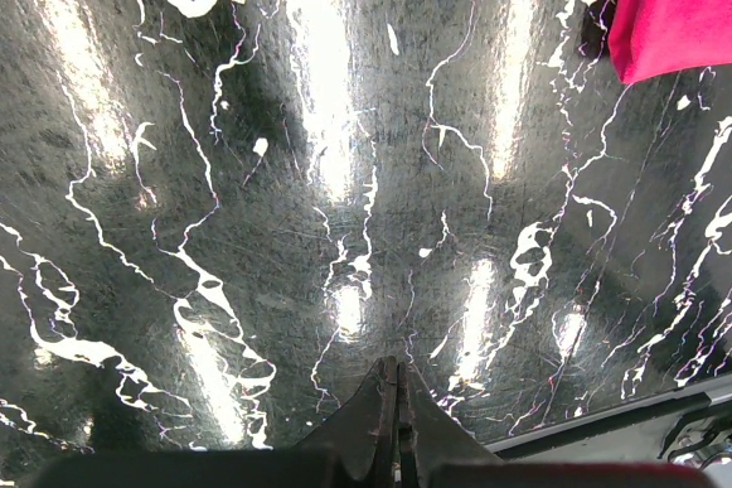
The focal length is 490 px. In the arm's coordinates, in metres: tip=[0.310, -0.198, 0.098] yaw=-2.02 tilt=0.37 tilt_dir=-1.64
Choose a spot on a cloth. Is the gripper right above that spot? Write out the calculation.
Cloth: pixel (659, 37)
Where the gripper would land: (333, 224)
Error right in the image: about 0.123 m
Error up in the image: about 0.070 m
Image right, in the arm's axes = (cos(yaw), sin(yaw)) = (cos(-2.02), sin(-2.02)) = (-0.434, -0.901)
Image up, in the arm's axes = (-sin(yaw), cos(yaw)) = (0.901, -0.434)
Move = error right * image right + error up * image up = 0.123 * (-0.434, -0.901) + 0.070 * (0.901, -0.434) = (0.010, -0.141) m
New position = tip + move = (0.310, -0.198) + (0.010, -0.141) = (0.320, -0.339) m
Distance to move = sqrt(0.010^2 + (-0.141)^2) = 0.141 m
Lined up (within 0.02 m)? 0.141 >= 0.02, so no
